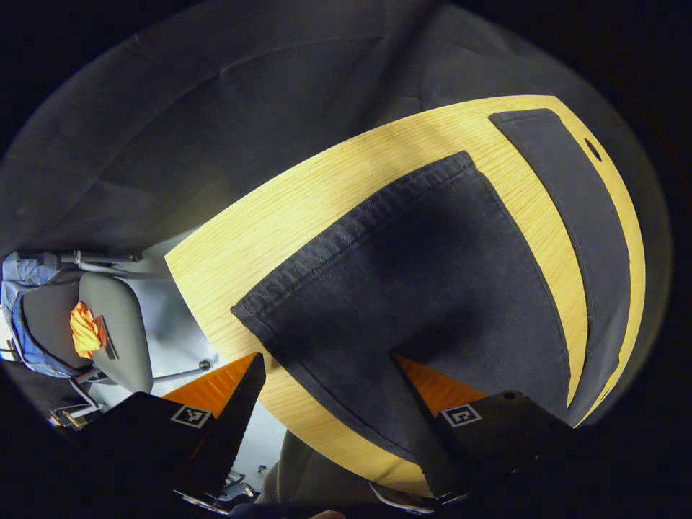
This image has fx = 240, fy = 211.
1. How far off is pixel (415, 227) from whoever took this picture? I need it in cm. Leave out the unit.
14.1
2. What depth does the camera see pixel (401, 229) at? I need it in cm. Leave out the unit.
14.1
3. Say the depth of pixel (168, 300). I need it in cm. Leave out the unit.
83.6
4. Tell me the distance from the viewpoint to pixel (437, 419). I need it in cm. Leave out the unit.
6.8
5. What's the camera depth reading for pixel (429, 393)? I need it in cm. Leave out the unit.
9.2
